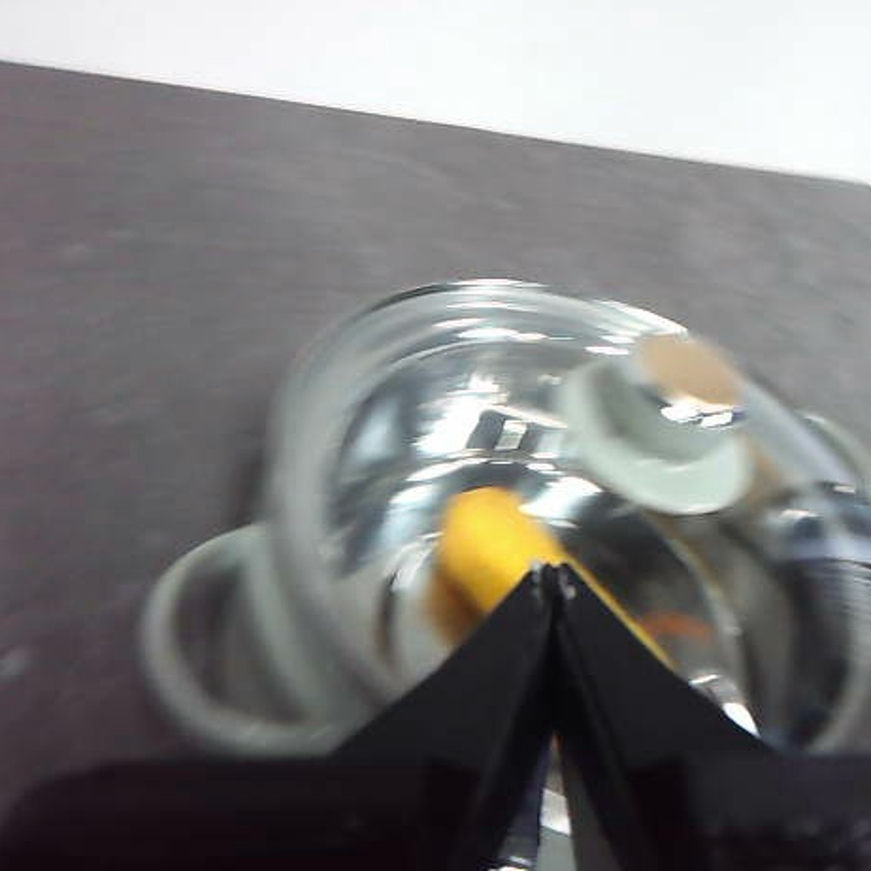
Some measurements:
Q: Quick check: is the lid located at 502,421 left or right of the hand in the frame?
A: left
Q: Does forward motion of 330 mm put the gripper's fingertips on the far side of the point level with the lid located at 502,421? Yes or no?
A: yes
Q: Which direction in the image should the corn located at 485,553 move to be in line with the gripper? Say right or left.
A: right
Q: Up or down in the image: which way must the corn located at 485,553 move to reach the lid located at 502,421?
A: up
